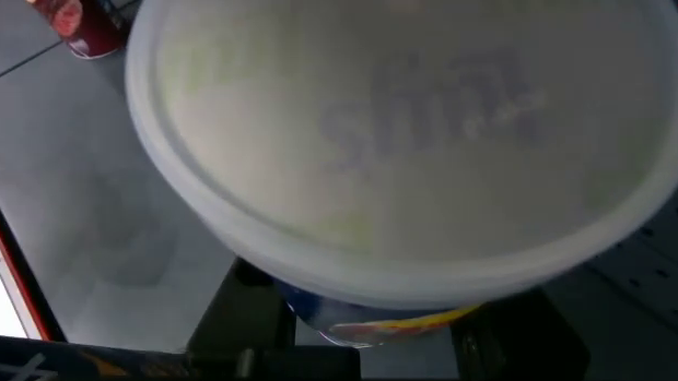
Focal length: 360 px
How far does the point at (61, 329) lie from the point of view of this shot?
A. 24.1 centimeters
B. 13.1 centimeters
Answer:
A.
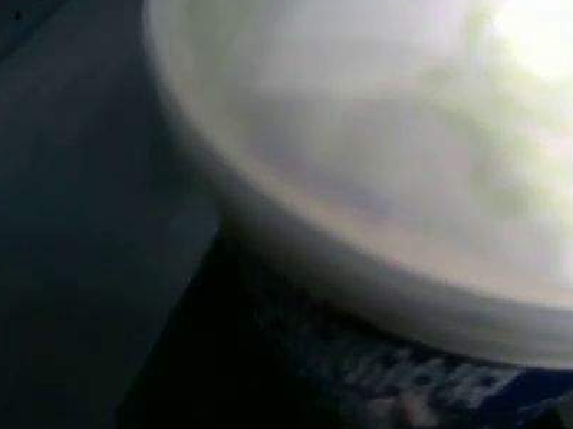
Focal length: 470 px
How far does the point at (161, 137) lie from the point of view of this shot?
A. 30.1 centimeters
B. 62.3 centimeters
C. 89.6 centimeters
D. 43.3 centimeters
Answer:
A.
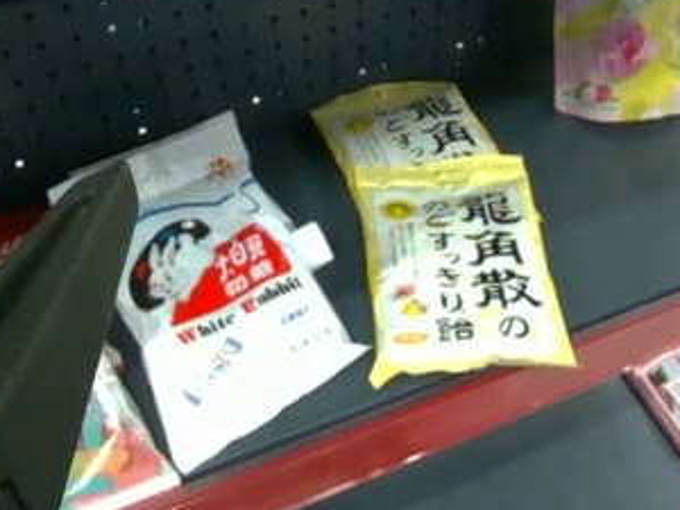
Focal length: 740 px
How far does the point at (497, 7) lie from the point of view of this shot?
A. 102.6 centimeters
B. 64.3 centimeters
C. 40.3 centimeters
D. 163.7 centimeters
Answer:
B.
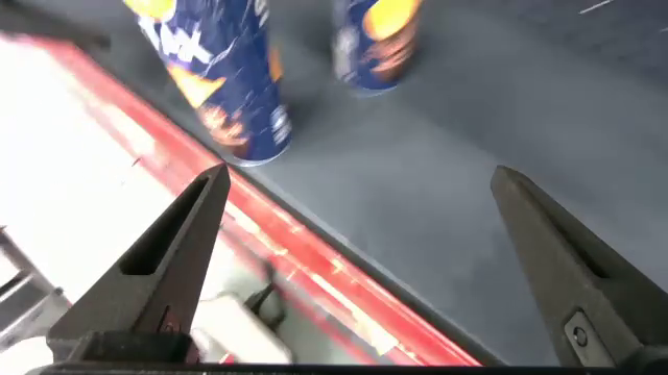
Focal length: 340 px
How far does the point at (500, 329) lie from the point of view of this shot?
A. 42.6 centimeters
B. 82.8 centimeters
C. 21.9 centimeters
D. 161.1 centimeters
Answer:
C.
